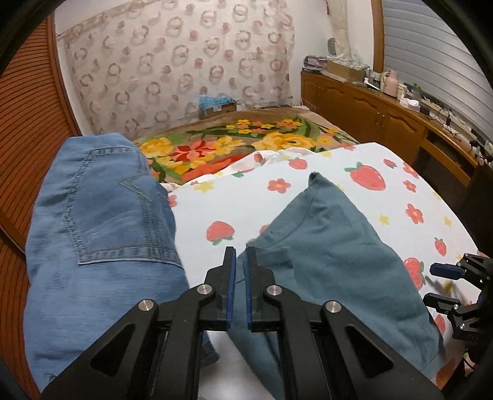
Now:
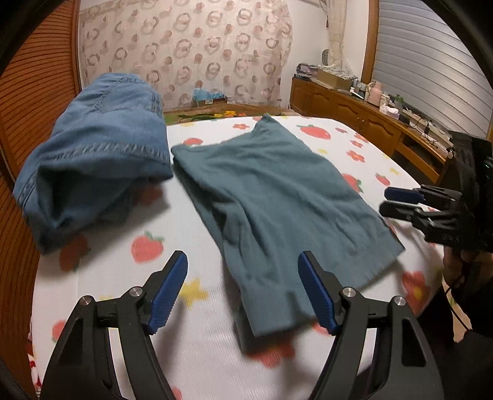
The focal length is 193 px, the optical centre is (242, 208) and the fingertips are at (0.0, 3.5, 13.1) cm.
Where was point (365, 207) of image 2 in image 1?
[429, 328]
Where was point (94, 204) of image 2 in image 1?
out of view
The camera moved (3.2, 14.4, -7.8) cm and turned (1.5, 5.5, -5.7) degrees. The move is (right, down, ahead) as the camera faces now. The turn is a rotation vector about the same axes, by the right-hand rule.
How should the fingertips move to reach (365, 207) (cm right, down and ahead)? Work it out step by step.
Same point in image 1: (429, 328)
Lens distortion: too large to triangulate
Depth by eye ≈ 18.8 cm
Right of the camera ≈ 14.2 cm
Down from the camera ≈ 0.0 cm
From the fingertips = (right, down, depth) - fingertips = (14.2, 0.0, 18.8) - (0.0, 3.5, 13.1) = (14.2, -3.5, 5.7) cm
Between the fingers? no
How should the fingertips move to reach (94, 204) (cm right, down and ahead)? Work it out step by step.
Same point in image 1: out of view, so can't triangulate
Depth by eye ≈ 13.1 cm
Right of the camera ≈ -12.8 cm
Down from the camera ≈ -0.3 cm
From the fingertips = (right, down, depth) - fingertips = (-12.8, -0.3, 13.1) - (0.0, 3.5, 13.1) = (-12.8, -3.8, 0.0) cm
Between the fingers? no
